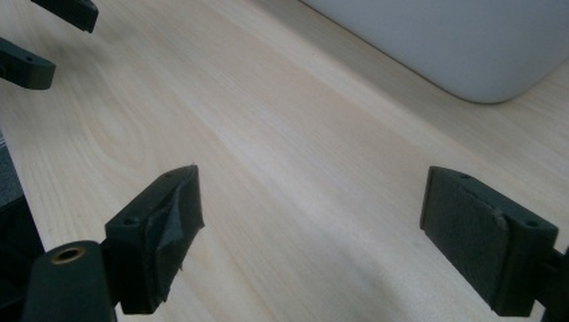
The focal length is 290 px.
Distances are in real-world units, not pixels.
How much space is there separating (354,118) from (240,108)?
0.248 feet

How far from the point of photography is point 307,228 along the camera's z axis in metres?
0.149

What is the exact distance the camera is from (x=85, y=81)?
22.7 cm

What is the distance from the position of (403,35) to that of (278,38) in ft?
0.312

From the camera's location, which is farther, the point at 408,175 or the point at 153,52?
the point at 153,52

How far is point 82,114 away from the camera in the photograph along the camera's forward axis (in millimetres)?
207

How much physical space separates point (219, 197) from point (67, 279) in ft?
0.355

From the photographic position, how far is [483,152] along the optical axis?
163mm

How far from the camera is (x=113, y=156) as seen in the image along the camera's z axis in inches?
7.28

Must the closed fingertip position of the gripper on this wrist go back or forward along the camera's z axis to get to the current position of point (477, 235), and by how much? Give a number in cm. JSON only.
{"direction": "back", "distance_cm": 3.8}

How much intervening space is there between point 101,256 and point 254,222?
96mm

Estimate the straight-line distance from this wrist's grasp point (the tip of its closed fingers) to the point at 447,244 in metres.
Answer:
0.051

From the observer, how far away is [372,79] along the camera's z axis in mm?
200

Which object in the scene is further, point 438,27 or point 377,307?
point 438,27

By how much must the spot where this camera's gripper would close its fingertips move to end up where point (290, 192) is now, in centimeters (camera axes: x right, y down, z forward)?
(-0.5, 1.1, 4.9)

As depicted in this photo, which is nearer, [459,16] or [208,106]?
[459,16]

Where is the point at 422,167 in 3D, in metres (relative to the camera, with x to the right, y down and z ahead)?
(0.077, 0.003, 0.162)

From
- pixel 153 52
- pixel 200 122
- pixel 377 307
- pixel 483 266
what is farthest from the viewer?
pixel 153 52

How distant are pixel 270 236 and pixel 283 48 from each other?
148mm

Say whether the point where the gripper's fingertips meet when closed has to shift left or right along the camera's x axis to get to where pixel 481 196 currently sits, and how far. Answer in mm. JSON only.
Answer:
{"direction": "right", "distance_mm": 42}

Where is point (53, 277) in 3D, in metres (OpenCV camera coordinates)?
(-0.044, 0.022, 0.056)

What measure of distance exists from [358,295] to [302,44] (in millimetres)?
180

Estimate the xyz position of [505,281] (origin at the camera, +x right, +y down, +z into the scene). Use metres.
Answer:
(0.051, 0.028, 0.067)

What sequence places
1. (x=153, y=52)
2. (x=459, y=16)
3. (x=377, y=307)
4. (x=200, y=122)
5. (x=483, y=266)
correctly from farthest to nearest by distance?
1. (x=153, y=52)
2. (x=200, y=122)
3. (x=459, y=16)
4. (x=377, y=307)
5. (x=483, y=266)

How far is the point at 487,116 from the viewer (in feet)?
0.577

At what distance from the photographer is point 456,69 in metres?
0.173

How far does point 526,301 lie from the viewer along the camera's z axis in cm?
6.6
